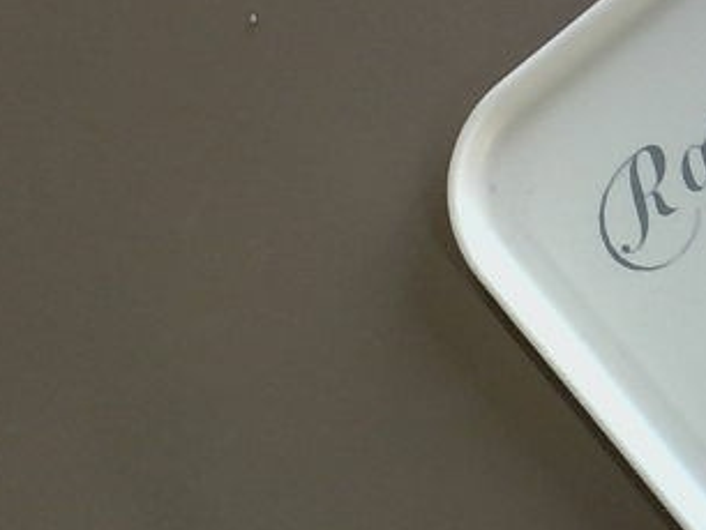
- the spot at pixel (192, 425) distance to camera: 0.294 meters
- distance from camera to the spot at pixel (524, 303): 0.271 meters
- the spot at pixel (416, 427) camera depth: 0.285 meters
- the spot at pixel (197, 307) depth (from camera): 0.290 meters
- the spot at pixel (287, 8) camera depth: 0.276 meters
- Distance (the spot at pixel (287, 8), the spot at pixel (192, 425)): 0.116 meters
